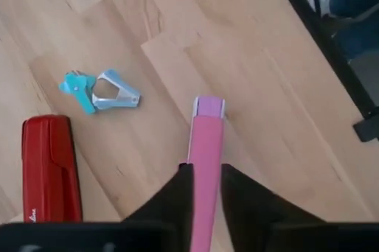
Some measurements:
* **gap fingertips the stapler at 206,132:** 5.6 in
